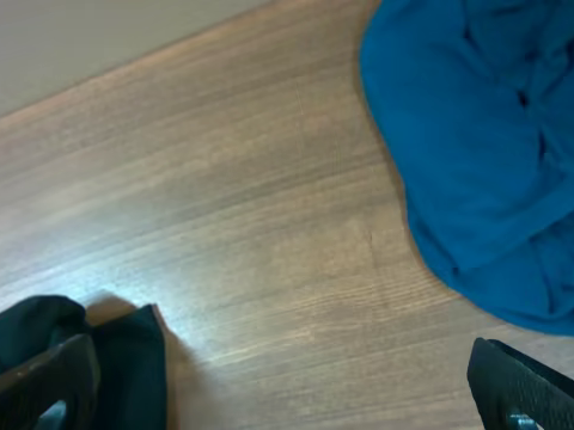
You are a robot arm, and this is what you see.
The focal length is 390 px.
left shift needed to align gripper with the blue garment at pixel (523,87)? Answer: no
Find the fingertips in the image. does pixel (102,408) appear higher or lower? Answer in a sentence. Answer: Pixel (102,408) is lower in the image.
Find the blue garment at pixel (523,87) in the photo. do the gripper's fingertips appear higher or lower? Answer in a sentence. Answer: The gripper's fingertips are lower in the photo.
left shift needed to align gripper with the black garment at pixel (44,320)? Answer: yes
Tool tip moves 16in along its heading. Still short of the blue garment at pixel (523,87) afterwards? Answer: no
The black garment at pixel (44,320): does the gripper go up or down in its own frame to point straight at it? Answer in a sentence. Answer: It's down.
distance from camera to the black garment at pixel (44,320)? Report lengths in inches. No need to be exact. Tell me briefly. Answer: Somewhere near 14in.
